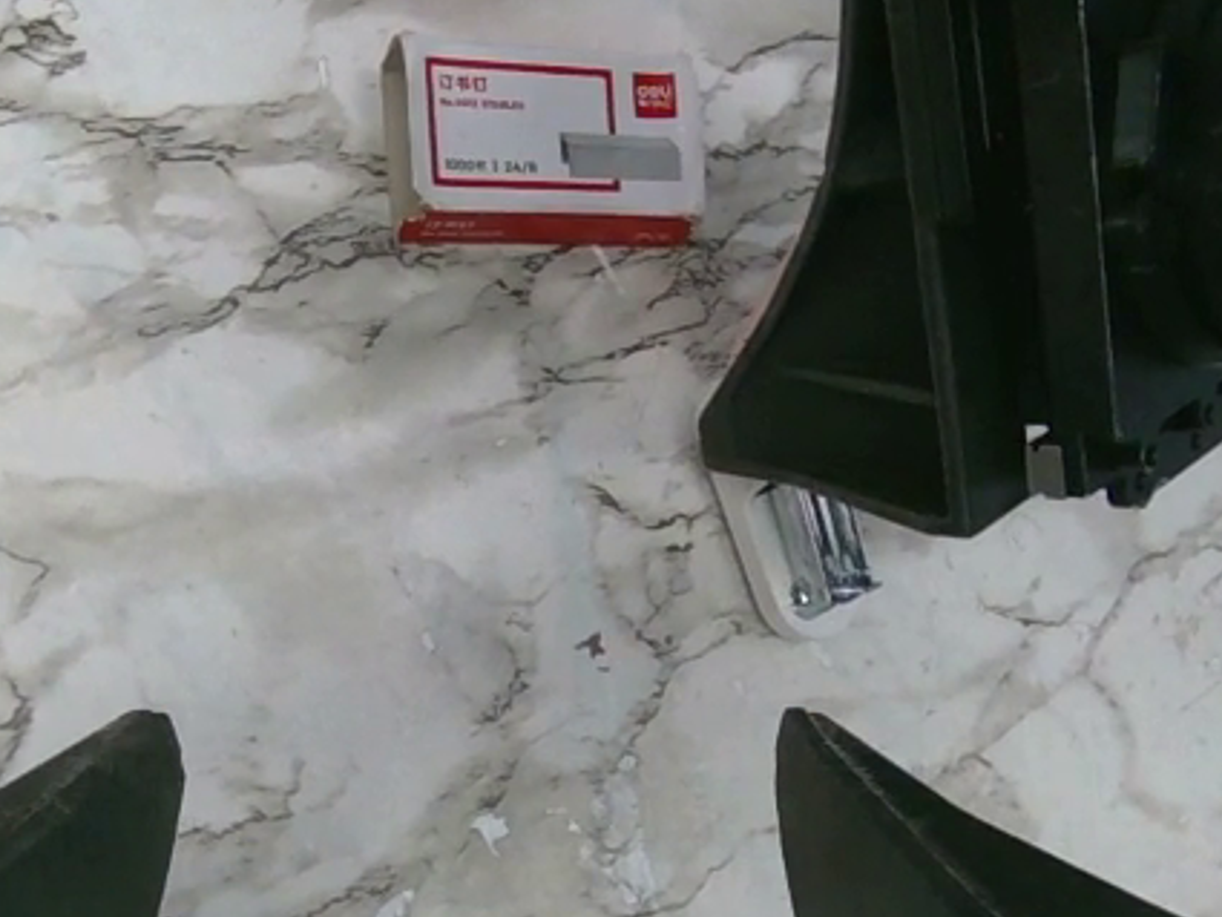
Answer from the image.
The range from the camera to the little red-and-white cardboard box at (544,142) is 266 millimetres.
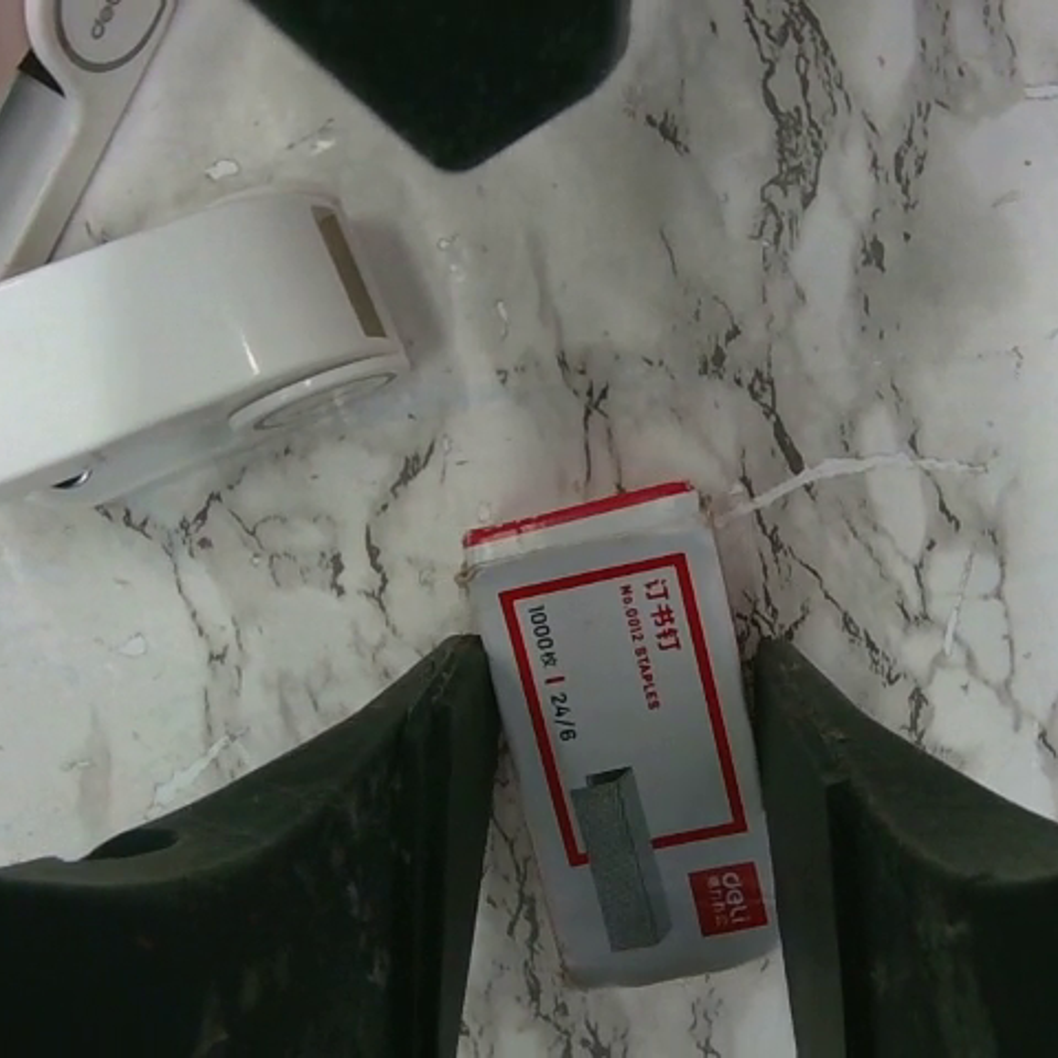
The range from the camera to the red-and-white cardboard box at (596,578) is 136 millimetres.
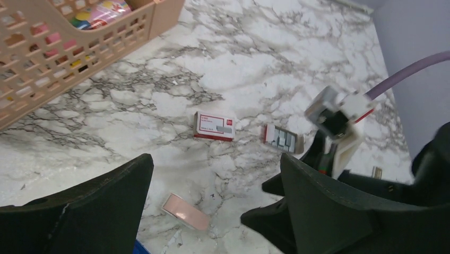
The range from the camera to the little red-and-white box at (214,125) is 377 millimetres.
